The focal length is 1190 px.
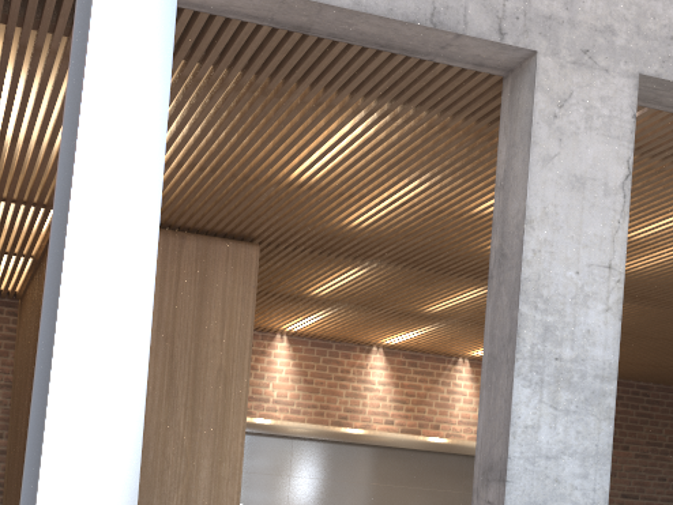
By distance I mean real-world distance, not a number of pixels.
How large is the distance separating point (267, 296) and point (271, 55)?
550 centimetres

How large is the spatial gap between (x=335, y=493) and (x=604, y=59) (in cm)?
781

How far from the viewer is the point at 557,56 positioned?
18.8 feet

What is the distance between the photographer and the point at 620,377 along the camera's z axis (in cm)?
1458

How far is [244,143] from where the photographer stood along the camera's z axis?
287 inches

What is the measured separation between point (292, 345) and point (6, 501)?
3594mm

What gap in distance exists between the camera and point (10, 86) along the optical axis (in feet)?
21.6

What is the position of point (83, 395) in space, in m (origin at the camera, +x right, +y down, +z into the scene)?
(-0.20, 0.11, 0.94)

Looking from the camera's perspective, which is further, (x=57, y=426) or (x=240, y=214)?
(x=240, y=214)

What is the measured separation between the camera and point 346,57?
5926 mm

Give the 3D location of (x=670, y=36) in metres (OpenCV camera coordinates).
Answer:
(1.55, -0.97, 5.96)

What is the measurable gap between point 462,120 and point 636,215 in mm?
1972

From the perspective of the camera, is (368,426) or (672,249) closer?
(672,249)

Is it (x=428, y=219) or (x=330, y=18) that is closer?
(x=330, y=18)

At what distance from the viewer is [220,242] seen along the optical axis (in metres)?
9.14

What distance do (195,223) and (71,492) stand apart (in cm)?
823

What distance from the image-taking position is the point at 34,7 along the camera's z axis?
222 inches

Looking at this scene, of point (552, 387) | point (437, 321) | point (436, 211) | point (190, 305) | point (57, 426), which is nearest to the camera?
point (57, 426)

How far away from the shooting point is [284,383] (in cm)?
1322

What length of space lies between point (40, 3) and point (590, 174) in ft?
8.72

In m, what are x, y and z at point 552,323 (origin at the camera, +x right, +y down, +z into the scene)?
(0.97, 0.32, 5.46)

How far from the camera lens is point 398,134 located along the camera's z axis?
6936mm

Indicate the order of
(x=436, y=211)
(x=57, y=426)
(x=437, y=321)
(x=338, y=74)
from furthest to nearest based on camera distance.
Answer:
1. (x=437, y=321)
2. (x=436, y=211)
3. (x=338, y=74)
4. (x=57, y=426)
